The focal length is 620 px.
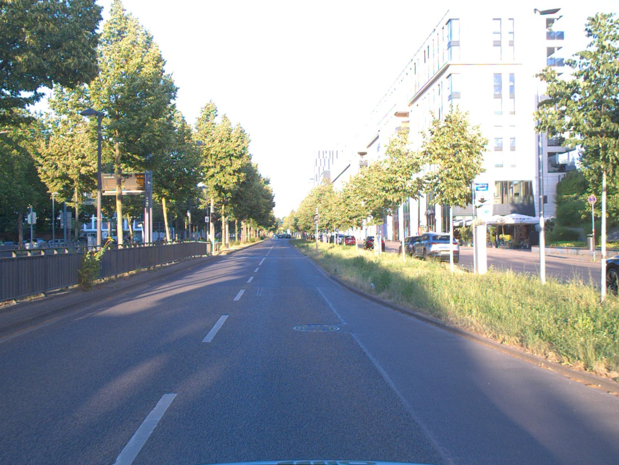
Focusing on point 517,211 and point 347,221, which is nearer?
point 347,221

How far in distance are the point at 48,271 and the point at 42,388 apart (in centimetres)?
722

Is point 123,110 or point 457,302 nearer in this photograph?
point 457,302

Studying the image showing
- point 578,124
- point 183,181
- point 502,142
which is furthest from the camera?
point 502,142

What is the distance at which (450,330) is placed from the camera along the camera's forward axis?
10.3 metres

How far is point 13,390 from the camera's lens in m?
6.07

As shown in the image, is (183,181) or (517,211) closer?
(183,181)

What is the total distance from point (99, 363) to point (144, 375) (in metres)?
1.01

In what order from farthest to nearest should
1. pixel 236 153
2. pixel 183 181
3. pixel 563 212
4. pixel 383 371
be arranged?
pixel 236 153 > pixel 563 212 > pixel 183 181 > pixel 383 371

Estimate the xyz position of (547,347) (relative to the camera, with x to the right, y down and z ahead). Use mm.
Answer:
(2986, 1371, 7936)

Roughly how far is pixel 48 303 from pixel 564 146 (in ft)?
34.6

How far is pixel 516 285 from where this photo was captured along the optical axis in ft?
48.7

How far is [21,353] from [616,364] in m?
7.15

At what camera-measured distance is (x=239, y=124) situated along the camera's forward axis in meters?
50.6

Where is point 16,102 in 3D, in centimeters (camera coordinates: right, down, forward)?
(-594, -250, 1248)

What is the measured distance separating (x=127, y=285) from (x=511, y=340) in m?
11.3

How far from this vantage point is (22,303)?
11.3 m

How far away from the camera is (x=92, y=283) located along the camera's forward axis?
600 inches

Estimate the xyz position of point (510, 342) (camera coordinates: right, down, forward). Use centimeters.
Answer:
(276, 144, 866)

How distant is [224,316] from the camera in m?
11.7

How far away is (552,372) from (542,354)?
28.8 inches

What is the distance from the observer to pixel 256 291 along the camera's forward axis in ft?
56.0

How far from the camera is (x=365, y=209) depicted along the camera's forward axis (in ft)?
137
